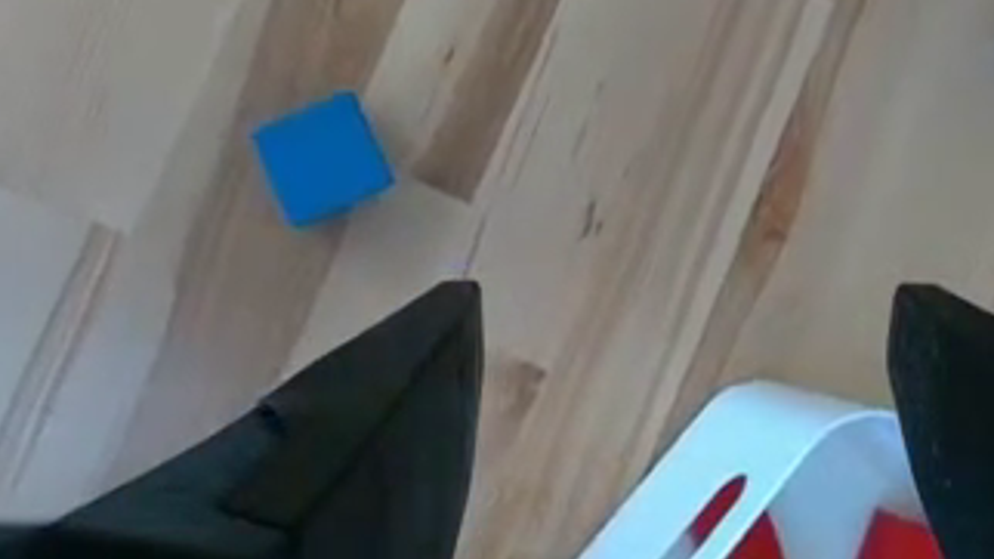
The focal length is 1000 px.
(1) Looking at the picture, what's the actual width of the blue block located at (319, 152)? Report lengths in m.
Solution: 0.031
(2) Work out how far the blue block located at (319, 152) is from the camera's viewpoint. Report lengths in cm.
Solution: 28.7
